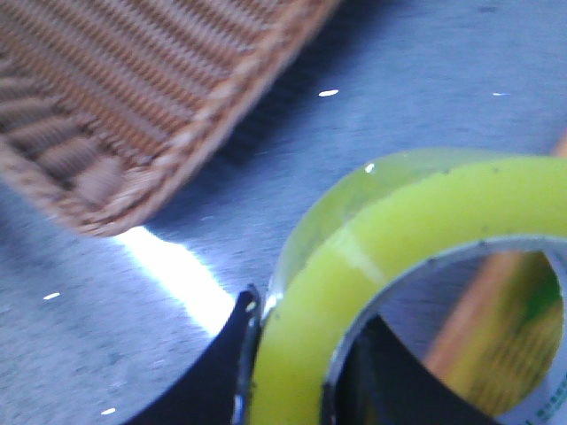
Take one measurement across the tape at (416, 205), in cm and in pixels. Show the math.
Actual span ≈ 6.3 cm
Edges: (257, 354), (527, 156)
Span in the image = √((527 - 257)² + (354 - 156)²) = 335 px
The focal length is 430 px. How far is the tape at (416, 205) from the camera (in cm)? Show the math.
Distance = focal length × actual span / span in the image = 430 × 6.3 / 335 = 8.1 cm
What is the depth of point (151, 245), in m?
0.28
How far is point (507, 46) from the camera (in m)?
0.29
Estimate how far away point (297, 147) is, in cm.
28.8
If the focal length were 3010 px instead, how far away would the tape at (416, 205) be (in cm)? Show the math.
Distance = focal length × actual span / span in the image = 3010 × 6.3 / 335 = 56.6 cm
